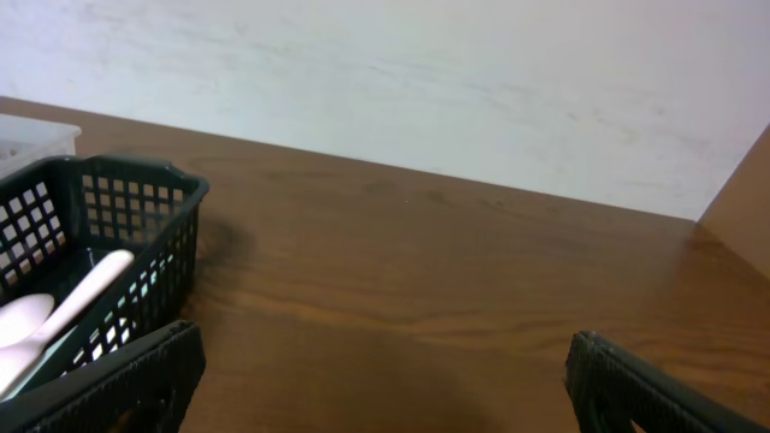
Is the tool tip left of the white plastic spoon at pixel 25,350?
nope

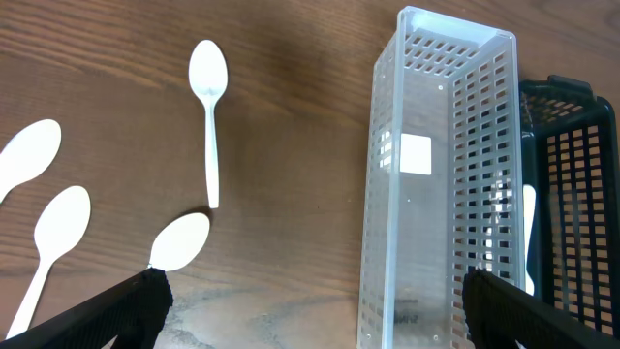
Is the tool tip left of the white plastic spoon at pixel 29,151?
nope

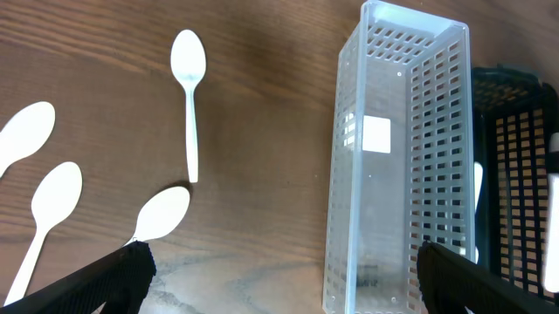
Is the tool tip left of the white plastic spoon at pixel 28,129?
nope

